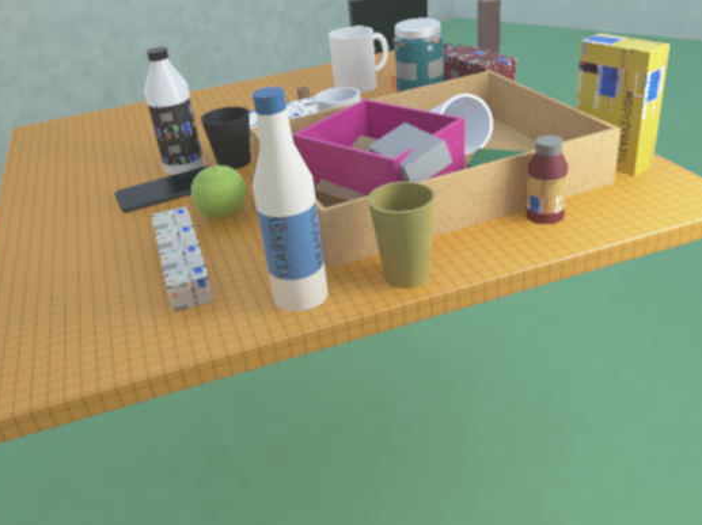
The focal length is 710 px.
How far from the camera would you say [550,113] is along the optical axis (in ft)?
3.299

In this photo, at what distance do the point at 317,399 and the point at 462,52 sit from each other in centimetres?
90.8

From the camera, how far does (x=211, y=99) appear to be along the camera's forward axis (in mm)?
1384

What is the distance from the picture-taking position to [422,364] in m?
1.817

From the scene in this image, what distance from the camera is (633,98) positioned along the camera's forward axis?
892 mm

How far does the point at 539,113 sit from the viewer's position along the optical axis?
1030 mm

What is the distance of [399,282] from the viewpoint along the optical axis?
765 mm

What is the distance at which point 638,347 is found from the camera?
1.796 metres

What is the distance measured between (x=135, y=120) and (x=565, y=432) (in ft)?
3.692

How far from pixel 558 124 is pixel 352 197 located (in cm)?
32.4

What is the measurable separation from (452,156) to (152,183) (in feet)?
1.466

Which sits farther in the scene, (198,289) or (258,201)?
(198,289)

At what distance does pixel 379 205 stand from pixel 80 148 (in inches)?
27.54

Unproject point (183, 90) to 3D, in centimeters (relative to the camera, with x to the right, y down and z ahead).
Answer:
(-24.7, -25.5, 103.8)

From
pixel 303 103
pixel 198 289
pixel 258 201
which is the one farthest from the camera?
pixel 303 103

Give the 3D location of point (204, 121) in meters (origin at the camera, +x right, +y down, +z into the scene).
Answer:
(-0.220, -0.211, 1.050)

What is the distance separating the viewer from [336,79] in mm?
1332

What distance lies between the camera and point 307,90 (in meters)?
1.278

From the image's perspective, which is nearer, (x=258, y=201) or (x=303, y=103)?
(x=258, y=201)

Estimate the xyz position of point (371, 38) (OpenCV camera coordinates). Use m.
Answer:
(0.037, -0.411, 1.296)

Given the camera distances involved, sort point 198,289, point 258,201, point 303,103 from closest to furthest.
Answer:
point 258,201 → point 198,289 → point 303,103

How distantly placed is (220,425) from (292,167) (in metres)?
1.157
